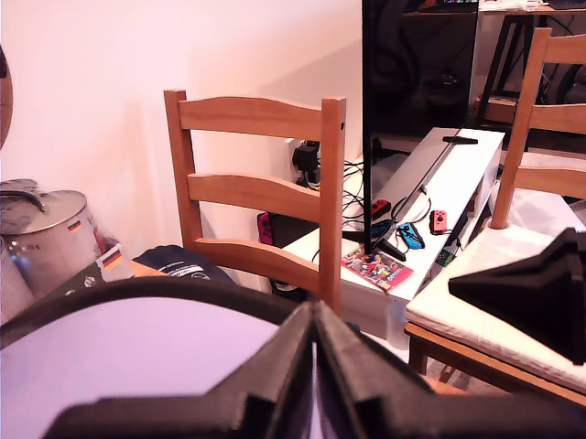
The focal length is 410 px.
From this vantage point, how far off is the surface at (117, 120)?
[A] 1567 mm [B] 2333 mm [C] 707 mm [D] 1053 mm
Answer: C
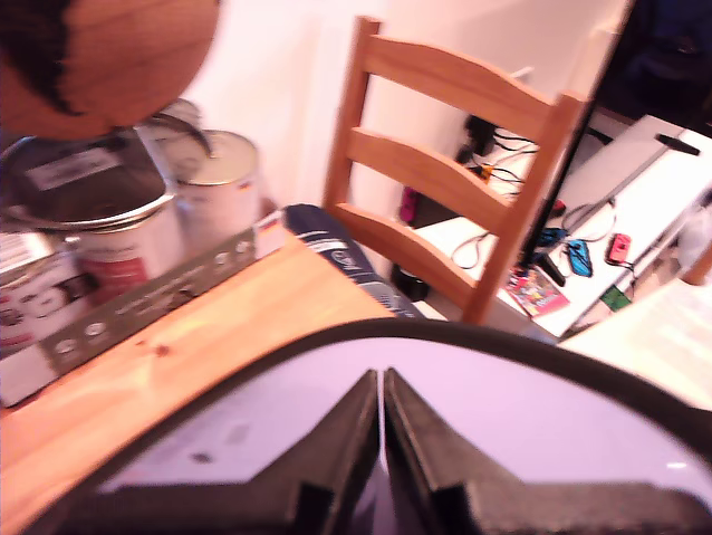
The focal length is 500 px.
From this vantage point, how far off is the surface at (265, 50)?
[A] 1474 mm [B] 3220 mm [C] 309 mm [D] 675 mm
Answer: D
